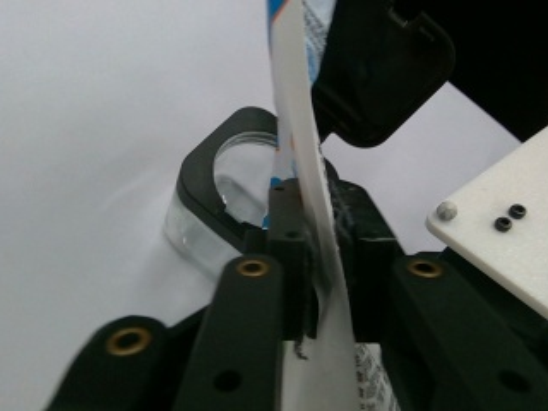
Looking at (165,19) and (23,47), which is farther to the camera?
(165,19)

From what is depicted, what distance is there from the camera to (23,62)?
0.851 feet

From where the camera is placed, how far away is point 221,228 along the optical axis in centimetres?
17.9

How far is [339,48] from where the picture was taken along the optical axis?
7.40 inches

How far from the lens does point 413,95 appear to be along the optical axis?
184 millimetres

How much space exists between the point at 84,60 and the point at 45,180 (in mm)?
103

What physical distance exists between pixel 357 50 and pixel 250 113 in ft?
0.21

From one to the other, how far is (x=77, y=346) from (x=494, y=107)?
722 millimetres

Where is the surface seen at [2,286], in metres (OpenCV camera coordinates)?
(-0.148, 0.045, 0.203)

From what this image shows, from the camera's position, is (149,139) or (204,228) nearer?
(204,228)

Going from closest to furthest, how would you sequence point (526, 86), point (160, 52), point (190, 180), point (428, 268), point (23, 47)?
point (428, 268) < point (190, 180) < point (23, 47) < point (160, 52) < point (526, 86)

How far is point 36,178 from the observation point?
23.1 cm

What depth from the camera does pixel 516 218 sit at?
115 millimetres

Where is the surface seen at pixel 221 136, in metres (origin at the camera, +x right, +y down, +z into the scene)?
(-0.027, -0.036, 0.195)

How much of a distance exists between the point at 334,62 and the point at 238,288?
158mm

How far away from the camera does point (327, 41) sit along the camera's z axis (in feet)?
0.62

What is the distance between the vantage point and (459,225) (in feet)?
0.38

